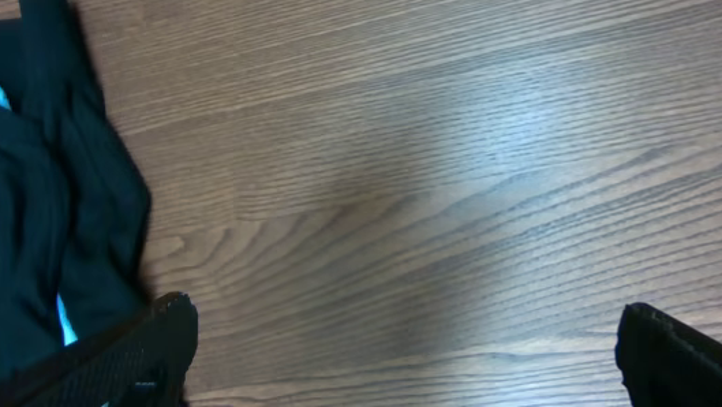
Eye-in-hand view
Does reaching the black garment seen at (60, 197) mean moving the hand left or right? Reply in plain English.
Going by the photo, left.
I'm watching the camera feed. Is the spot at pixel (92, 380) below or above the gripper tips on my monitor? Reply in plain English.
The spot at pixel (92, 380) appears below the gripper tips in the image.
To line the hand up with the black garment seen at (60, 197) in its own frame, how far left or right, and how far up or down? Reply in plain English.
Shift 25.0 cm to the left and 8.9 cm down.
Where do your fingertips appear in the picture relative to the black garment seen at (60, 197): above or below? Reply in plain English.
In the picture, the fingertips are below the black garment seen at (60, 197).
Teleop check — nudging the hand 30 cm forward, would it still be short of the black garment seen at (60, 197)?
no
